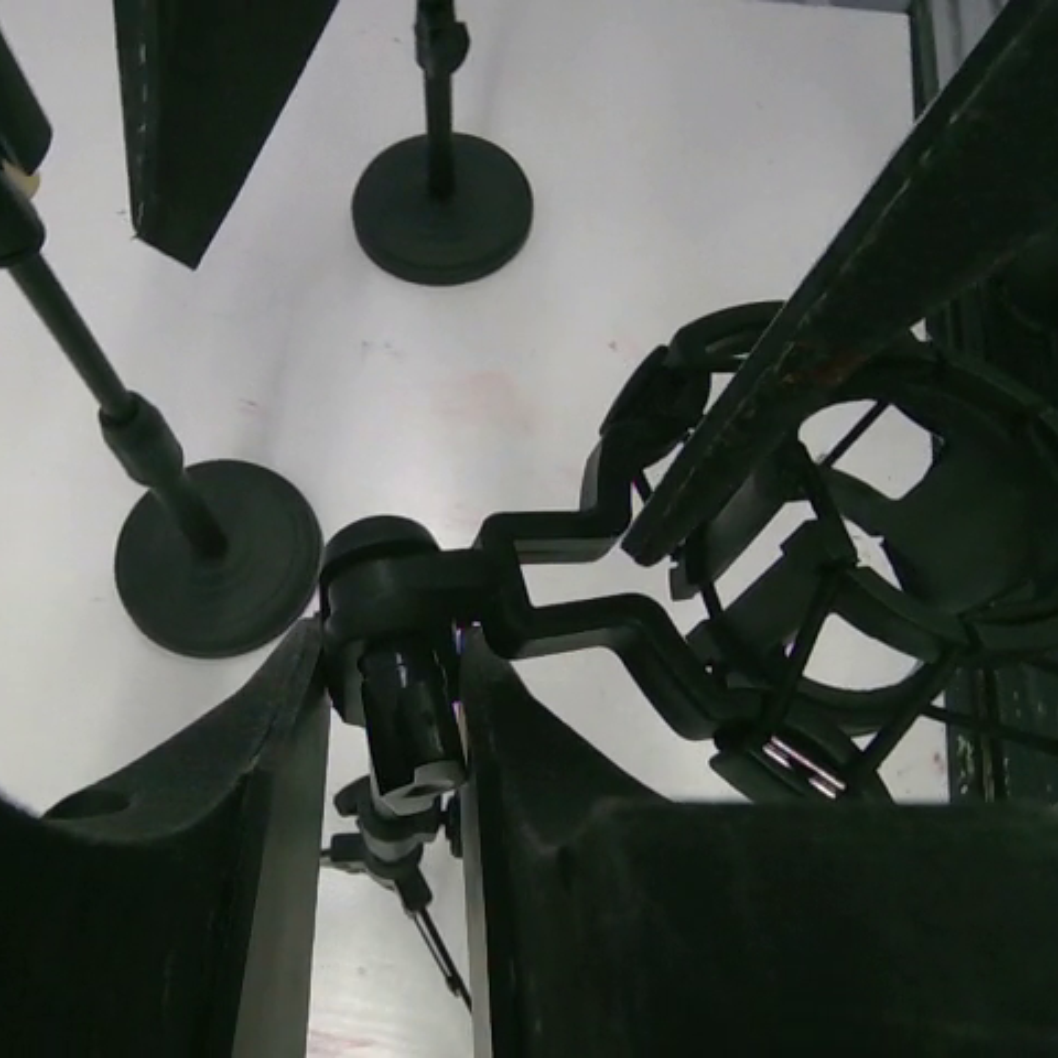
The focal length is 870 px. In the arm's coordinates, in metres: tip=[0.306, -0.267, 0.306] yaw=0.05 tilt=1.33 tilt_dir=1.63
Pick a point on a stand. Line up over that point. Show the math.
Stand: pixel (441, 208)
Going straight down, the gripper lands at: (398, 648)
Error right in the image ≈ -0.004 m
Error up in the image ≈ 0.374 m
Image right, in the arm's axes = (cos(yaw), sin(yaw)) = (cos(0.05), sin(0.05)) = (0.999, 0.050)
Image up, in the arm's axes = (-sin(yaw), cos(yaw)) = (-0.050, 0.999)
Move = error right × image right + error up × image up = -0.004 × (0.999, 0.050) + 0.374 × (-0.050, 0.999) = (-0.023, 0.373) m
Target = tip + move = (0.306, -0.267) + (-0.023, 0.373) = (0.283, 0.106) m
Length of the move = √((-0.023)² + 0.373²) = 0.374 m
Already lined up (within 0.02 m)? 0.374 ≥ 0.02, so no
